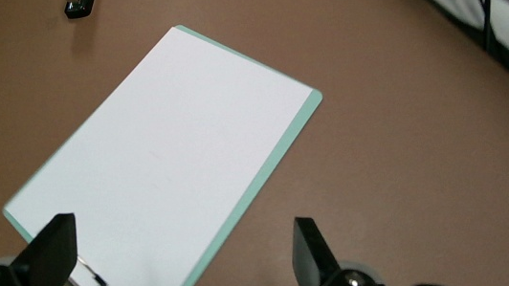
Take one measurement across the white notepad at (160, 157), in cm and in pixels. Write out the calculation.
Physical size ~ 28.1 cm
Edge pixels: (87, 263), (234, 51)
Apparent size = sqrt((234 - 87)**2 + (263 - 51)**2) = 258 px
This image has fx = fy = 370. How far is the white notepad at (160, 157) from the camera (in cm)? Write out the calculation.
Distance from the camera = focal length * physical size / apparent size = 370 * 28.1 / 258 = 40.3 cm
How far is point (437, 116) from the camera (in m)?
0.367
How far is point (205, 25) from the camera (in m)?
0.497
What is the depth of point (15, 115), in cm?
48.1
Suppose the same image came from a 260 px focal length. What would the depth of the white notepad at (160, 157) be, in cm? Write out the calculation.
Distance from the camera = focal length * physical size / apparent size = 260 * 28.1 / 258 = 28.3 cm
